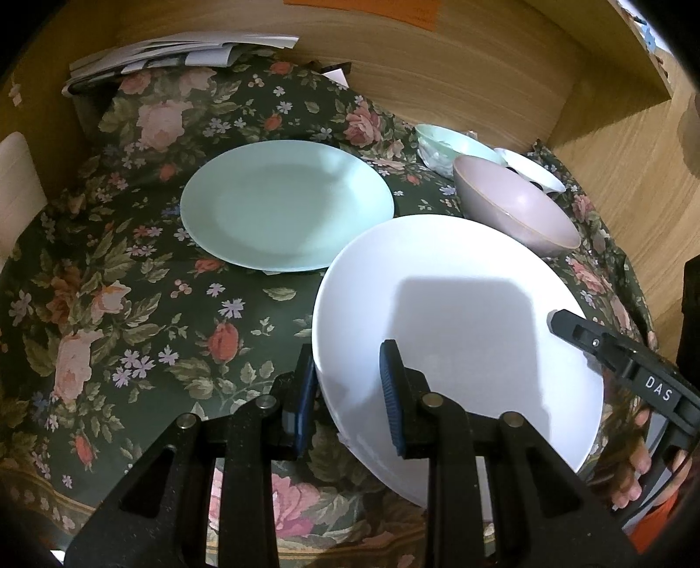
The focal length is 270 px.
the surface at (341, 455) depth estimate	109 millimeters
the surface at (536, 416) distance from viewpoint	123 millimeters
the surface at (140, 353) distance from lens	115 millimeters
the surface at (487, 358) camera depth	153 millimeters
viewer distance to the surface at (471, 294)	179 millimeters
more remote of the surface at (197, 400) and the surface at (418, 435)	The surface at (197, 400)
